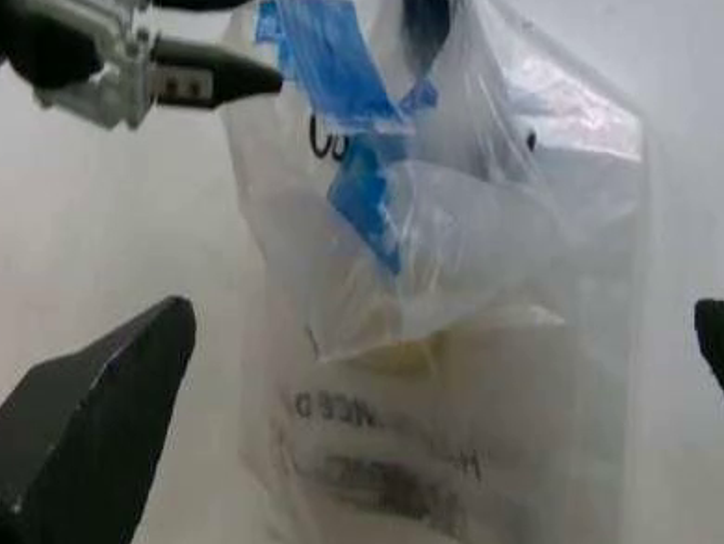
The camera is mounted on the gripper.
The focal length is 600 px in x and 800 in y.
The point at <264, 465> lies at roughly 536 millimeters from the camera.
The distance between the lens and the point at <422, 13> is 423 millimeters.
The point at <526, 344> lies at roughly 384 millimeters from the camera.
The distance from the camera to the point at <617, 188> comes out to 345 millimeters.
